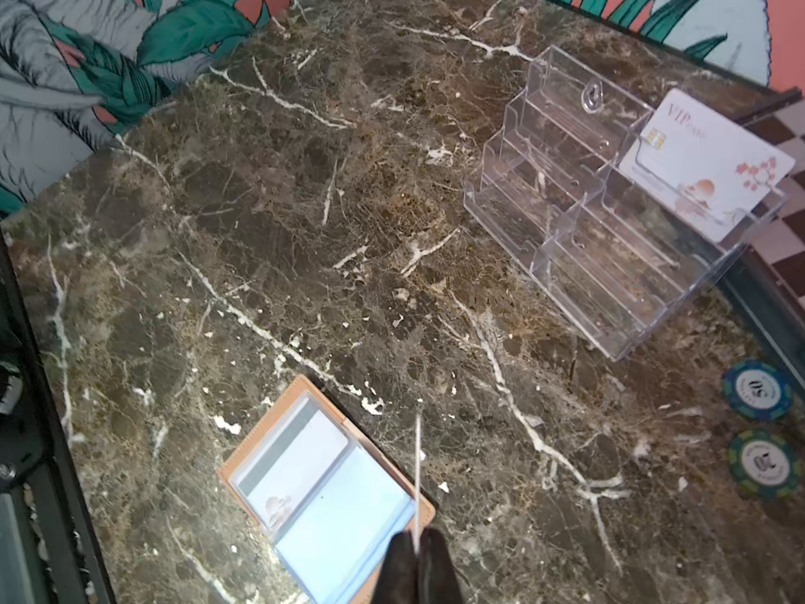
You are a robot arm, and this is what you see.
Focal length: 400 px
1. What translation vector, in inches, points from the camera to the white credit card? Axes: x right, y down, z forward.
[-3.8, 4.4, 13.0]
